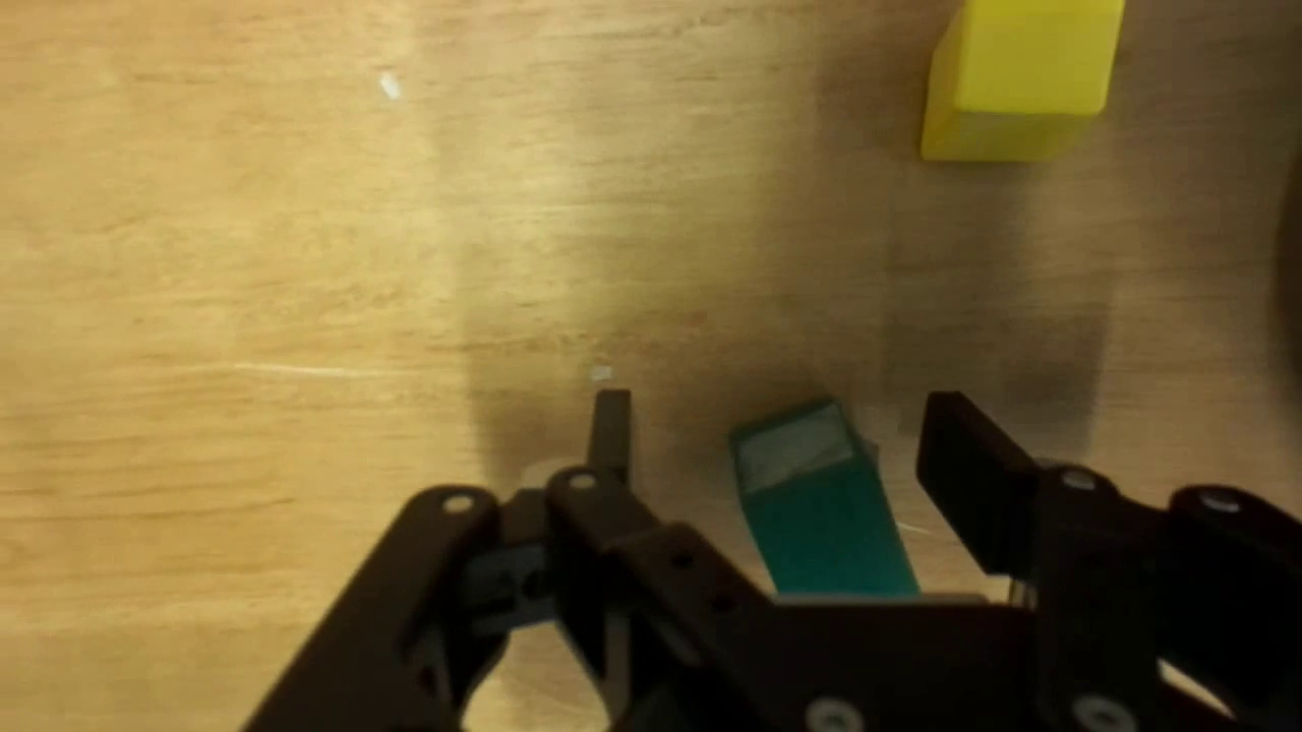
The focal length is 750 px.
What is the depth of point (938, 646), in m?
0.088
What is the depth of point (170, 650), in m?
0.205
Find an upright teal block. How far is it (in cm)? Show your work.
Position in the image: (829, 519)
Opposite edges: (752, 537), (884, 491)
Size in pixels = sqrt((884 - 752)^2 + (537 - 491)^2) = 140 px
Physical size ≈ 2.7 cm
Depth = focal length * physical size / size in pixels = 750 * 2.7 / 140 = 14.5 cm
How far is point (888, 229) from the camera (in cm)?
16.3
